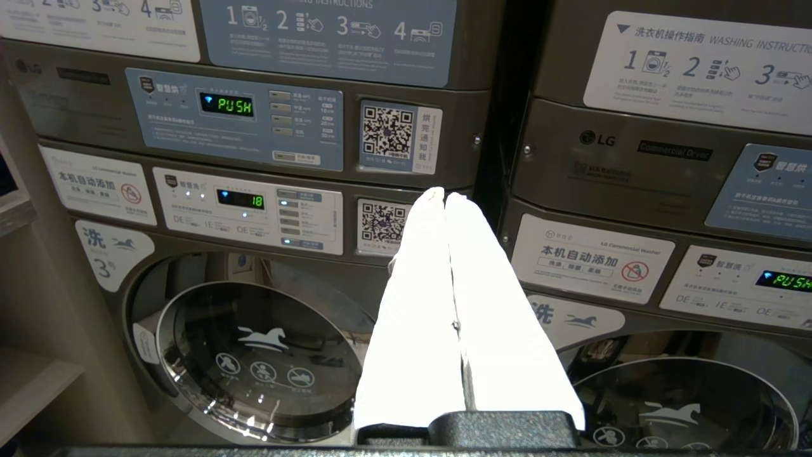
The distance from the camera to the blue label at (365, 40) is 46.4 centimeters.
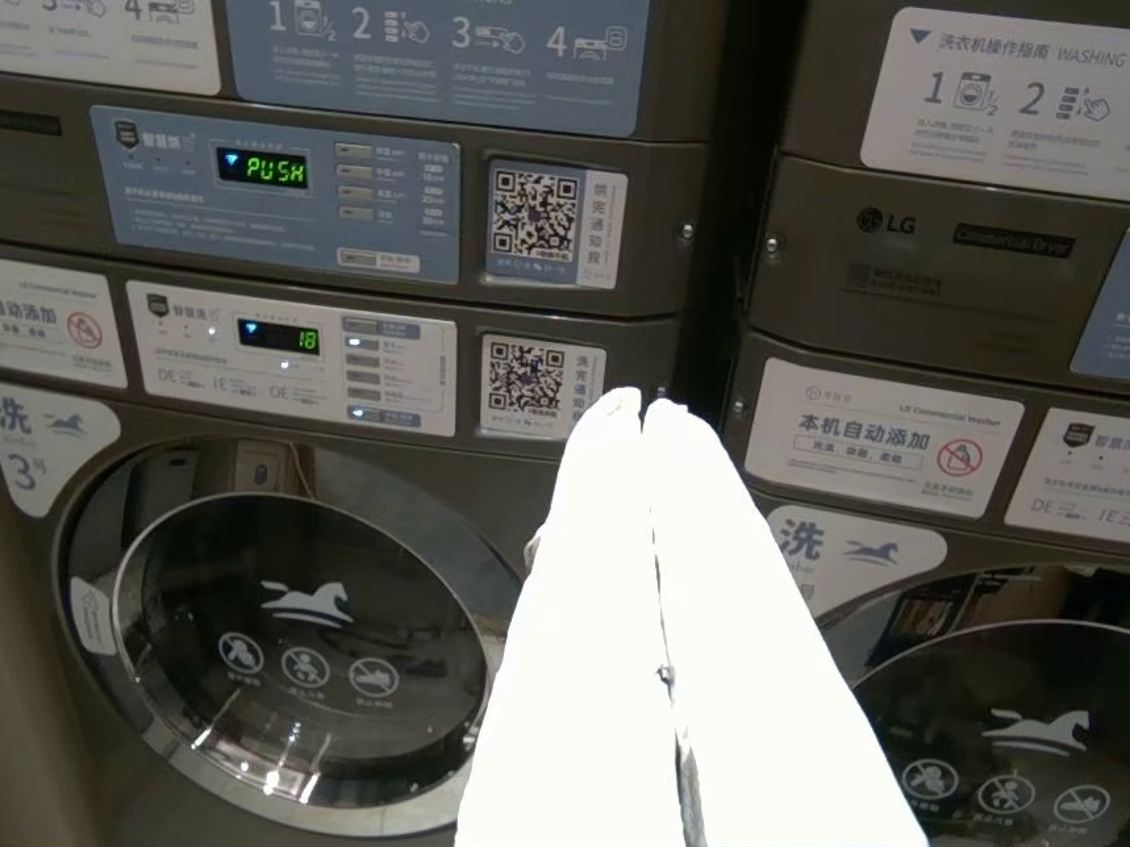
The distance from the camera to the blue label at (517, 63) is 58.1 centimeters.
